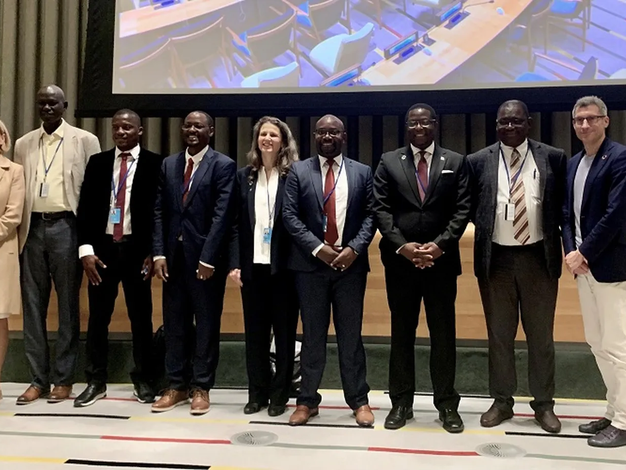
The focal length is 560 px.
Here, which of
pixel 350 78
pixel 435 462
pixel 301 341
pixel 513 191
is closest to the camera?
pixel 435 462

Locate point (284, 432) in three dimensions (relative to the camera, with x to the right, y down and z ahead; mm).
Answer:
(-133, 941, 2693)

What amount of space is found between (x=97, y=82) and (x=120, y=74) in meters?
0.23

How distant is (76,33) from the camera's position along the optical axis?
19.1 feet

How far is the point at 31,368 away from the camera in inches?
132

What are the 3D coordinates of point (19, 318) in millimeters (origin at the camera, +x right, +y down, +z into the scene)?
(-1962, 556, 3827)

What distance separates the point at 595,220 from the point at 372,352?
1.58 m

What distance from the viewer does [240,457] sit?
2.37m

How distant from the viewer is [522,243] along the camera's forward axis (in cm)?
271

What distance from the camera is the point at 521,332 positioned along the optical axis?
3.37 meters

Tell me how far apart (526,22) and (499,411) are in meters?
3.05

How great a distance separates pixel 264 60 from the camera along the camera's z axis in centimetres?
473

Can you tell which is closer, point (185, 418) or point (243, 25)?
point (185, 418)

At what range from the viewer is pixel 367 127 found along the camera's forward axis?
5.22 metres

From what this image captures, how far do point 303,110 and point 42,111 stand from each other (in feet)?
6.63

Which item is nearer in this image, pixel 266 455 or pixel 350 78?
pixel 266 455

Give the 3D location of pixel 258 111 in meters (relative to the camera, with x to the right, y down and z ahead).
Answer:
(-0.46, -1.04, 4.74)

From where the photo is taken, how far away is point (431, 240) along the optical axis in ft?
8.91

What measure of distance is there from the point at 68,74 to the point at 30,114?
0.61 m

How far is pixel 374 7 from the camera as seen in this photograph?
457 centimetres

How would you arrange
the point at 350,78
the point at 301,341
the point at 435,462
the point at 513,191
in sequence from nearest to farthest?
the point at 435,462, the point at 513,191, the point at 301,341, the point at 350,78

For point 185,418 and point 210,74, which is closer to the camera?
point 185,418

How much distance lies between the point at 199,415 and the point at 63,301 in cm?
107
